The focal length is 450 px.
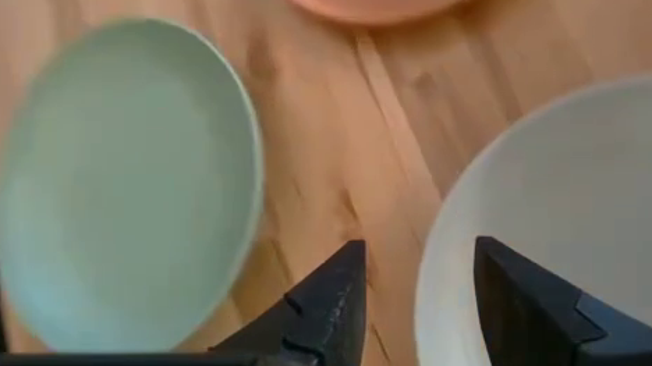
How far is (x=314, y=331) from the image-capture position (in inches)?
2.47

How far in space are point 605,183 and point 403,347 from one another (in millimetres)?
125

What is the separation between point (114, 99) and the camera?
32.6cm

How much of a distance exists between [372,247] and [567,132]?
0.365 ft

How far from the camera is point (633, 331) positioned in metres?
0.059

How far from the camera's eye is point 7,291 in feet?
1.026

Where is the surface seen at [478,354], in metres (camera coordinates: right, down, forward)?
(0.071, 0.079, 0.202)

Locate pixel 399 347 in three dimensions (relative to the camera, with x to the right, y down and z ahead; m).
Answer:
(0.037, 0.083, 0.225)

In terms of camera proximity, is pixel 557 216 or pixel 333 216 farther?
pixel 333 216

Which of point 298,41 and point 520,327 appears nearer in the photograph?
point 520,327

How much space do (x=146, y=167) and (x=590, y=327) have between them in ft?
0.957

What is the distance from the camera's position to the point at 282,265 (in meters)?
0.257

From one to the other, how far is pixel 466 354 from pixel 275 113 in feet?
0.547

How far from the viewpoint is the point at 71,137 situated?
0.340 m

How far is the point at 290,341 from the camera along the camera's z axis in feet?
0.198

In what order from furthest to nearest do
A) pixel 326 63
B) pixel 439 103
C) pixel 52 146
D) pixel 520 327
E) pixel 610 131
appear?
pixel 52 146
pixel 326 63
pixel 439 103
pixel 610 131
pixel 520 327

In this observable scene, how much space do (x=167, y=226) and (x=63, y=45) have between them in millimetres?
171

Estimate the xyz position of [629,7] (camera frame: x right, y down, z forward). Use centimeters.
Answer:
(14.1, -8.2, 19.4)

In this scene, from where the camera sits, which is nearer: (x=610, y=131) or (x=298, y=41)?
(x=610, y=131)

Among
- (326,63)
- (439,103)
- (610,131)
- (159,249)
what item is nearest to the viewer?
(610,131)

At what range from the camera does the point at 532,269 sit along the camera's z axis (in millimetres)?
83

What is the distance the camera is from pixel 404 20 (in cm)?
22.8

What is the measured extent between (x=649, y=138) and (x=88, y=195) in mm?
337
